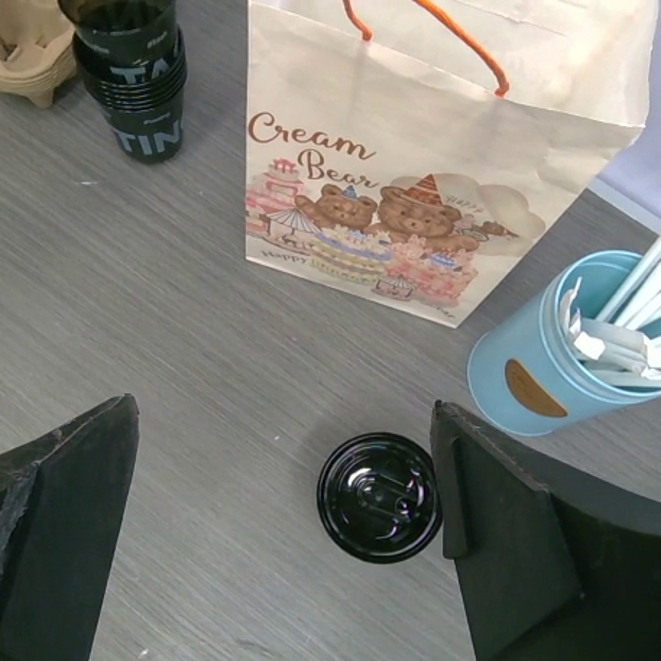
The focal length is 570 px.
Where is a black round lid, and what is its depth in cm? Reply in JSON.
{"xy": [375, 492], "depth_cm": 41.0}
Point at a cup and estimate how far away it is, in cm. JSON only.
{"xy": [530, 384], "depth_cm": 42.3}
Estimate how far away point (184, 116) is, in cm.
58.5
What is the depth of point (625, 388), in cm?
38.5
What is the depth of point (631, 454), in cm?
51.2
